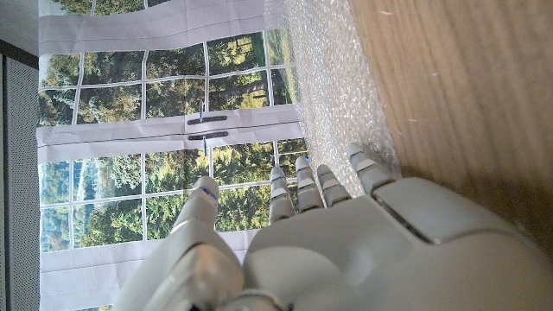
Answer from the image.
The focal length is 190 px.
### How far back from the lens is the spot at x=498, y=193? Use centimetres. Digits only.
7.5

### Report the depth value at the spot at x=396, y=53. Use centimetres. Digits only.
12.2

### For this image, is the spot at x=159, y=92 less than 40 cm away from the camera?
No.

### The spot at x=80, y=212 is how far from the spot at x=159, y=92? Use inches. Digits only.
15.2

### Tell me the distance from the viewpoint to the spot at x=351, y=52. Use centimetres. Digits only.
18.5

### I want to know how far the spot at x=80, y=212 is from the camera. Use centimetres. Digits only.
54.4

